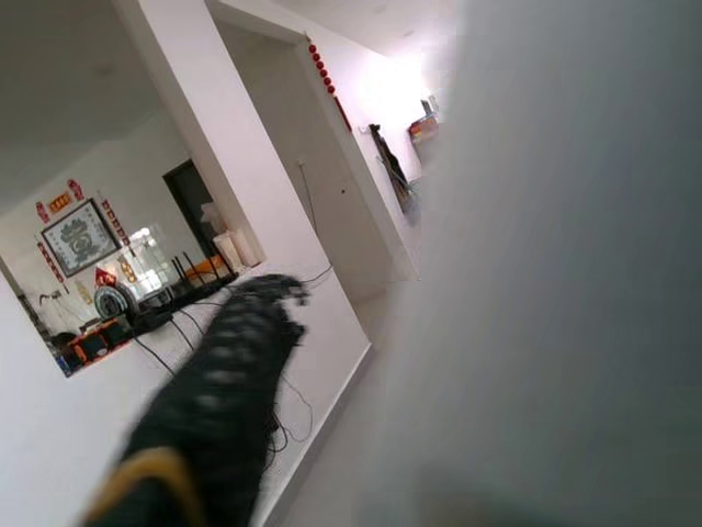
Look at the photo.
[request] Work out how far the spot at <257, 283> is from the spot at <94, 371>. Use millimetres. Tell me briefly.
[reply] The estimated distance from the spot at <94, 371> to the spot at <257, 283> is 1025 millimetres.
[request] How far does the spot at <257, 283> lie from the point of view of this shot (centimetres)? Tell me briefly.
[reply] The distance from the camera to the spot at <257, 283> is 39.1 centimetres.
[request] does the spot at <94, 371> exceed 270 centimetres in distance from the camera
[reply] no
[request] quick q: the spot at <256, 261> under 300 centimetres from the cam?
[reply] yes
